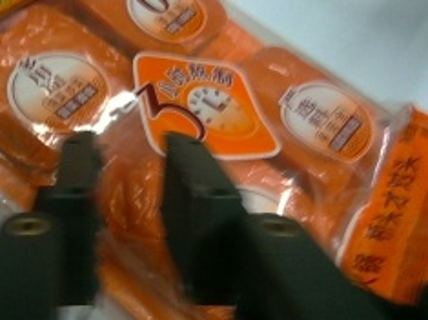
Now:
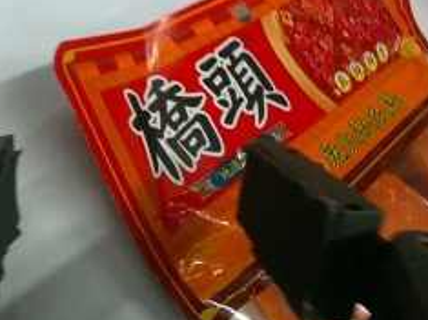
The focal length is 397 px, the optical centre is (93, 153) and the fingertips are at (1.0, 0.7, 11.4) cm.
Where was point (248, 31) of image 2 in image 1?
out of view
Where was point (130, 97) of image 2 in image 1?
out of view
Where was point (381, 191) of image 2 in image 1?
[29, 21]
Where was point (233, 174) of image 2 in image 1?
out of view
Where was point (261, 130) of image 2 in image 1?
out of view
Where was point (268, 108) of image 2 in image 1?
out of view
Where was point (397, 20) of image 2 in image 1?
out of view
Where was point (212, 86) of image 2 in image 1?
out of view
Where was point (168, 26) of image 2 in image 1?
out of view
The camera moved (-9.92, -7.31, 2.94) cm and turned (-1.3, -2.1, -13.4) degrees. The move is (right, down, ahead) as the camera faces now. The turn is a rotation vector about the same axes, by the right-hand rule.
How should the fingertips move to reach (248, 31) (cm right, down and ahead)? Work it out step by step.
Match in image 1: out of view, so can't triangulate
Estimated depth ≈ 15.0 cm
Right of the camera = (x − centre x) × depth ÷ focal length = (248 − 93) × 15.0 ÷ 397 = 5.9 cm
Down from the camera = (y − centre y) × depth ÷ focal length = (31 − 153) × 15.0 ÷ 397 = -4.6 cm
Offset = (right, down, depth) − fingertips = (5.9, -4.6, 15.0) − (1.0, 0.7, 11.4) = (4.9, -5.3, 3.6) cm
Between the fingers? no
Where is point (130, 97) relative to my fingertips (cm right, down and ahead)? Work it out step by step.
Match in image 1: out of view, so can't triangulate
Estimated depth ≈ 12.1 cm
Right of the camera = (x − centre x) × depth ÷ focal length = (130 − 93) × 12.1 ÷ 397 = 1.1 cm
Down from the camera = (y − centre y) × depth ÷ focal length = (97 − 153) × 12.1 ÷ 397 = -1.7 cm
Offset = (right, down, depth) − fingertips = (1.1, -1.7, 12.1) − (1.0, 0.7, 11.4) = (0.1, -2.4, 0.7) cm
Between the fingers? no
